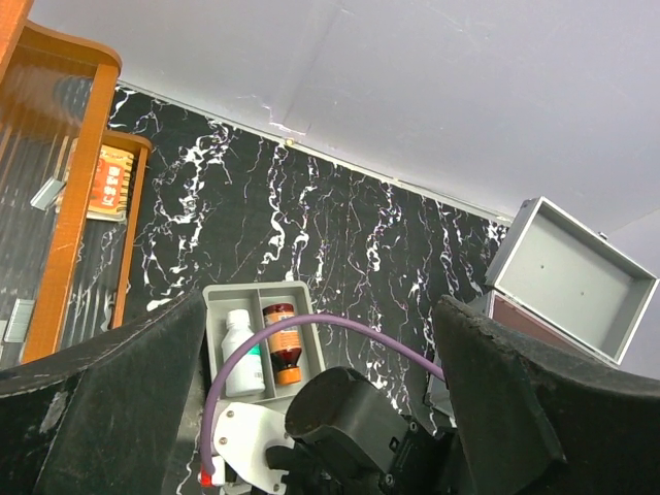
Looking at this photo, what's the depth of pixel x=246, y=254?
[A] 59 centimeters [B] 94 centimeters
A
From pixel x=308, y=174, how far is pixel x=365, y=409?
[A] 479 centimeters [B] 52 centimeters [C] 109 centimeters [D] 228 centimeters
B
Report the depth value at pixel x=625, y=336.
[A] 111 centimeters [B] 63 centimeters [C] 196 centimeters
B
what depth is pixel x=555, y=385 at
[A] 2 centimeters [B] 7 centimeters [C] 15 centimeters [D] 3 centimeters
B
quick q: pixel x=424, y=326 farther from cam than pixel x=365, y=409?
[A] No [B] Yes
B
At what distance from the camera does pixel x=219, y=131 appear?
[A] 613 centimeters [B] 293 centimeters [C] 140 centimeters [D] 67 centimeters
D
